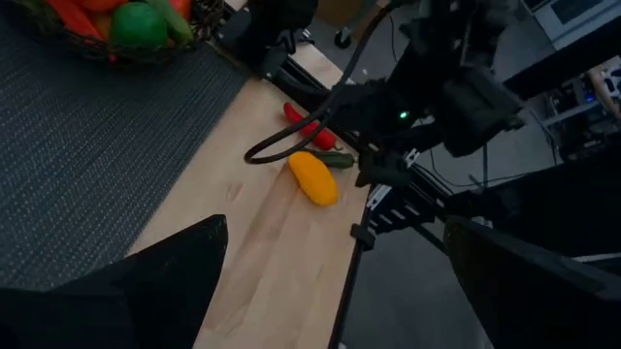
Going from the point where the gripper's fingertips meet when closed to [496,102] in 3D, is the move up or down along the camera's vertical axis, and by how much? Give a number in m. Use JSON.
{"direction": "up", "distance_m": 0.088}

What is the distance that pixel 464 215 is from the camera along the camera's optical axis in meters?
0.778

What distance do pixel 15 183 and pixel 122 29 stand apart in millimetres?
212

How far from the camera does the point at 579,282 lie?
0.205 ft

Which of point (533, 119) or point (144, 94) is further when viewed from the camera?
point (533, 119)

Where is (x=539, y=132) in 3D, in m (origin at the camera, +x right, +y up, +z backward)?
(3.113, 0.621, -4.277)

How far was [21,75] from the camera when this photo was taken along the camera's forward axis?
14.98 inches

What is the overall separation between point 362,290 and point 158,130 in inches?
58.08

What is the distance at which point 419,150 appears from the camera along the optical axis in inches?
24.91

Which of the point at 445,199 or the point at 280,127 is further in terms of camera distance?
the point at 445,199

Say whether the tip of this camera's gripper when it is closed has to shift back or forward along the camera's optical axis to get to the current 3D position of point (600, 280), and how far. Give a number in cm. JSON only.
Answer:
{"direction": "back", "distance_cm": 4.6}

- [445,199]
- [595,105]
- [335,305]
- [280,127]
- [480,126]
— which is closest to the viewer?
[480,126]

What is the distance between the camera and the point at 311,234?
55.0 centimetres

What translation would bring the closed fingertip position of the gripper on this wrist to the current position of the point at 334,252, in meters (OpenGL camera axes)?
(0.029, -0.116, -0.455)

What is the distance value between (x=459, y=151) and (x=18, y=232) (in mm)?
468

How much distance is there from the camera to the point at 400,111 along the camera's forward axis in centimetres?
36.7

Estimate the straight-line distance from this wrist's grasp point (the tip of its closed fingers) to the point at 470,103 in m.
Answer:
0.250

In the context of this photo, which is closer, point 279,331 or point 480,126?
point 480,126

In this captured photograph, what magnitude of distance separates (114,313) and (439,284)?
227.8 cm

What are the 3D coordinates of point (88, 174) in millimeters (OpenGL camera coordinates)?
(-278, 4, -386)

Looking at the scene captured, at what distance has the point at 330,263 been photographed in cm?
55.0

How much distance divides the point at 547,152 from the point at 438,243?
3.151m

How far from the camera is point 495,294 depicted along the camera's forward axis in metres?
0.083

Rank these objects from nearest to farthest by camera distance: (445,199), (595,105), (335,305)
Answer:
(335,305)
(445,199)
(595,105)

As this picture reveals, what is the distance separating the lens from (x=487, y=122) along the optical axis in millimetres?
286

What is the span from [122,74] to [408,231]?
1.915 meters

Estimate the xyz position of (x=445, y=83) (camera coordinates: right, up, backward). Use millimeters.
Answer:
(134, 94, -314)
